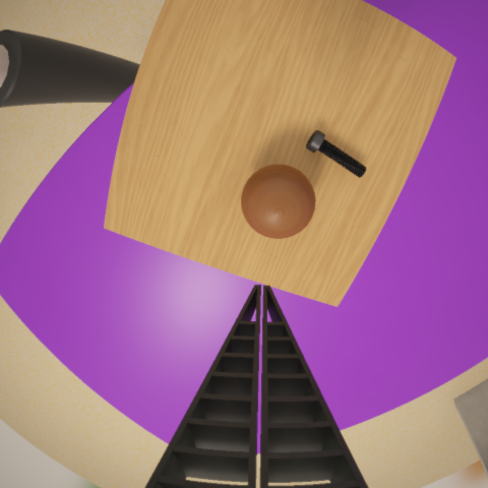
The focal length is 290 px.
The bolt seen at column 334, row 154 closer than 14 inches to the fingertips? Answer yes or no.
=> yes
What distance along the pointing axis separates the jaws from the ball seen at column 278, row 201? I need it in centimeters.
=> about 8.7 centimeters
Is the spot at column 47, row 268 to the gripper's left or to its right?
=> left
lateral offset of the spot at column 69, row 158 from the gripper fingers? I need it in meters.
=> left 0.196 meters
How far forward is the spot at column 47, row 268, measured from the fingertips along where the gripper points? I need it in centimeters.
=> about 15.0 centimeters
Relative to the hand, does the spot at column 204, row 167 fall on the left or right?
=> left
